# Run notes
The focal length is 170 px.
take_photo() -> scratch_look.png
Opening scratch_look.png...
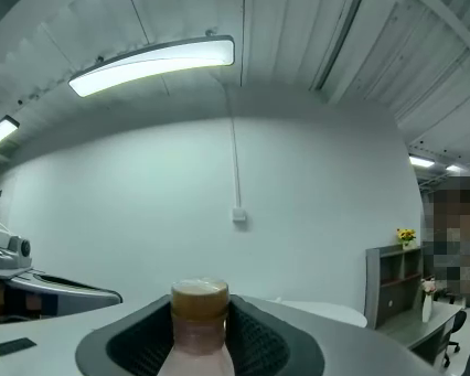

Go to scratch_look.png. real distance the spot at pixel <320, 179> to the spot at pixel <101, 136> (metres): 2.08
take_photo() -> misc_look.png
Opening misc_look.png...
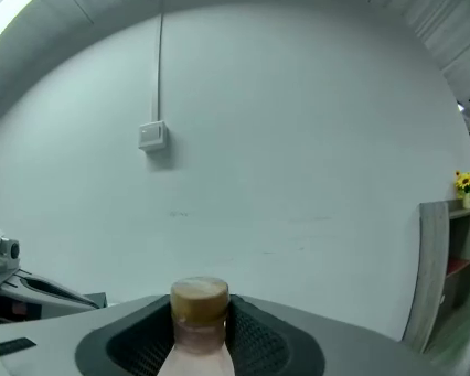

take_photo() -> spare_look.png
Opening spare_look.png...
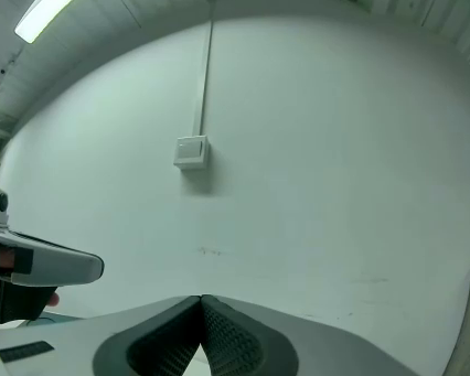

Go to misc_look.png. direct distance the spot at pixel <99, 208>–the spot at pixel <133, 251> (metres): 0.22
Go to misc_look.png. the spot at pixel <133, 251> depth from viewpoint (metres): 0.47
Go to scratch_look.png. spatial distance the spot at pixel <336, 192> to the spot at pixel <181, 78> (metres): 1.68
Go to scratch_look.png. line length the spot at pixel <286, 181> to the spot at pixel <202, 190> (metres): 0.64
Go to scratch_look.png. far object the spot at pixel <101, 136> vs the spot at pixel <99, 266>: spot at pixel <101, 136>
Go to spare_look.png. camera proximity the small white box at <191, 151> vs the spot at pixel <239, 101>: small white box at <191, 151>
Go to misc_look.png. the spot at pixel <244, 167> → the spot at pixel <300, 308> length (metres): 0.48
